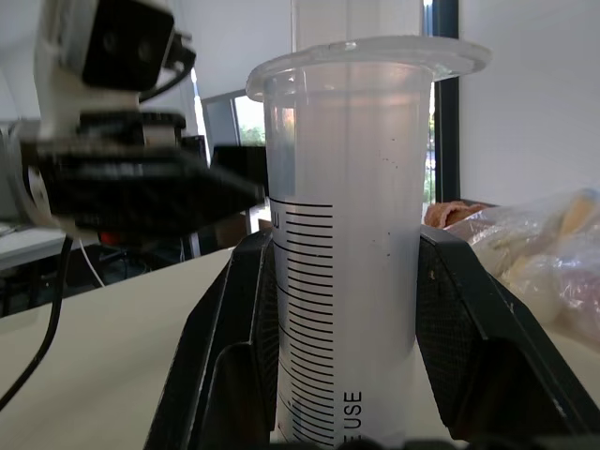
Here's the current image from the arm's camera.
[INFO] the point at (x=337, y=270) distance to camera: 7.7 cm.
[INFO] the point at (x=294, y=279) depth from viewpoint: 8.2 cm.
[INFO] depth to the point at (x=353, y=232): 7.5 cm.
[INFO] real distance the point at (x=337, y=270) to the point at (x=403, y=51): 4.4 cm.
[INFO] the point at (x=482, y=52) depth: 7.1 cm.
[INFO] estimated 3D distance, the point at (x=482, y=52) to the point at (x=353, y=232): 4.3 cm.
